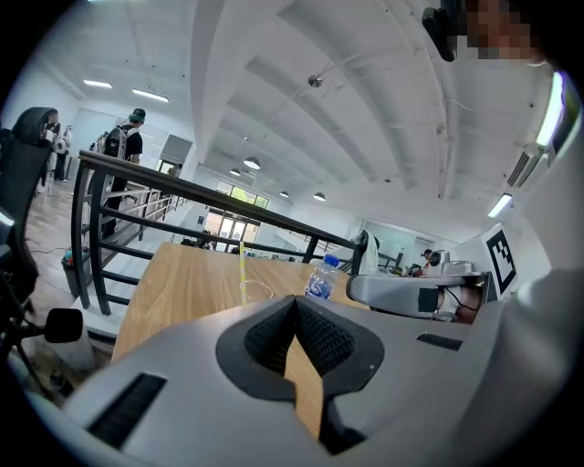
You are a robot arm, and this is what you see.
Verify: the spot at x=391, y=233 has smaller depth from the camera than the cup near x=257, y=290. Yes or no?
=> No
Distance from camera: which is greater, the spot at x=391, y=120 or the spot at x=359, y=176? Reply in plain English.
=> For the spot at x=391, y=120 versus the spot at x=359, y=176, the deeper object is the spot at x=359, y=176.
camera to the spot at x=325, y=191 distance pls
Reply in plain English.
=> Seen from the camera, the spot at x=325, y=191 lies at a depth of 719 cm.
